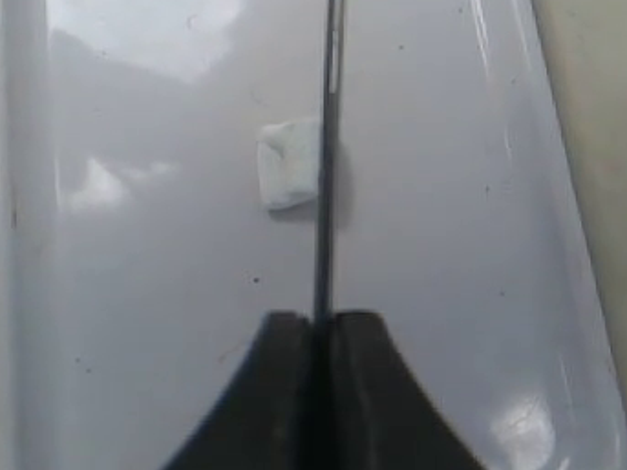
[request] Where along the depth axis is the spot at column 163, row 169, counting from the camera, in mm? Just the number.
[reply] 302
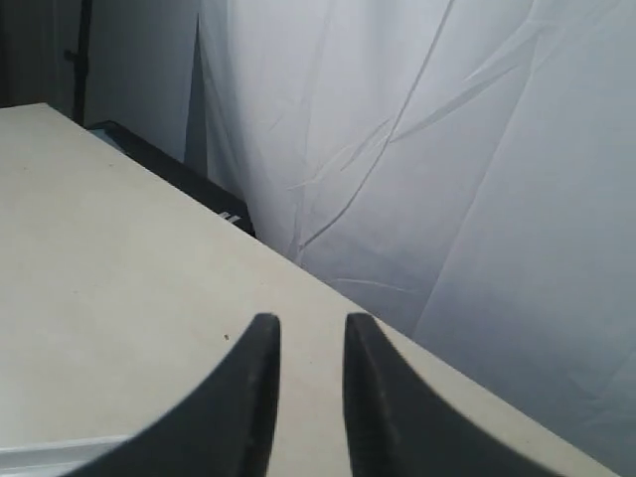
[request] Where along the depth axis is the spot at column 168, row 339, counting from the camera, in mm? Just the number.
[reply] 552
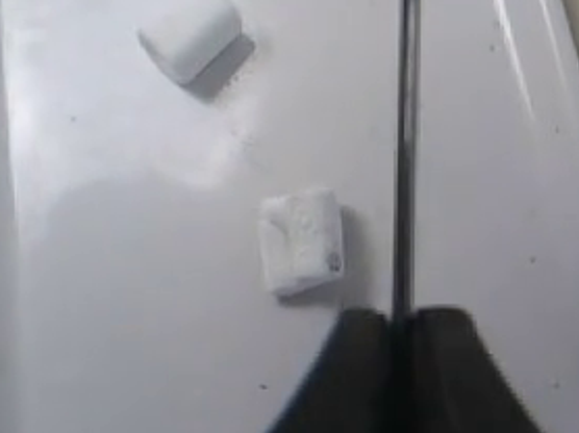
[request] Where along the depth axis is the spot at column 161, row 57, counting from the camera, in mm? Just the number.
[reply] 302
